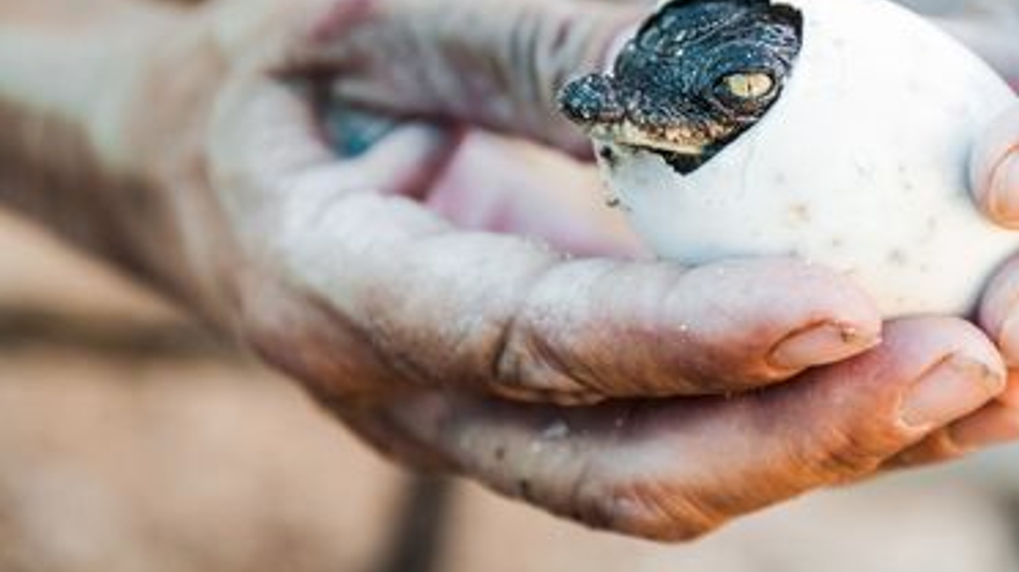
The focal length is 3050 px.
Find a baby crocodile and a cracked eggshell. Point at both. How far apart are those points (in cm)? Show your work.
Baby crocodile: pixel (691, 75), depth ≈ 48.5 cm
Cracked eggshell: pixel (842, 157), depth ≈ 48.1 cm
Difference in the image plane ≈ 2.7 cm
Depth difference = 48.5 − 48.1 = 0.4 cm
Distance = √(difference in the image plane² + depth difference²) = √(2.7² + 0.4²) = 2.7 cm
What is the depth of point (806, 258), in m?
0.481
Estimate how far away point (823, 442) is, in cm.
49.0
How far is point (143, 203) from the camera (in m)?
0.634
